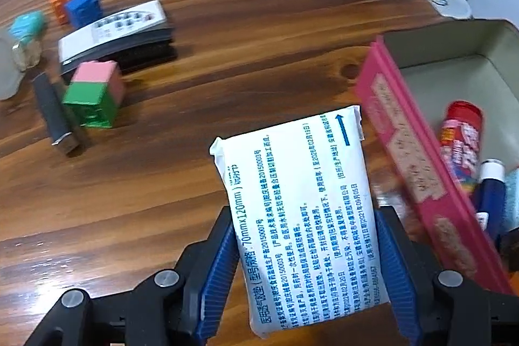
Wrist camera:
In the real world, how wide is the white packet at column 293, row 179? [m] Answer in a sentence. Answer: The width of the white packet at column 293, row 179 is 0.047 meters.
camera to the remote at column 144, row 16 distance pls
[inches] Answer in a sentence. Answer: In camera coordinates, the remote at column 144, row 16 has a depth of 10.3 inches.
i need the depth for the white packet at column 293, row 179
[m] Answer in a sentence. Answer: The white packet at column 293, row 179 lies at roughly 0.110 meters from the camera.
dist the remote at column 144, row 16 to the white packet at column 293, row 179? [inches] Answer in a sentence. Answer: The 3D distance between the remote at column 144, row 16 and the white packet at column 293, row 179 comes to 9.4 inches.
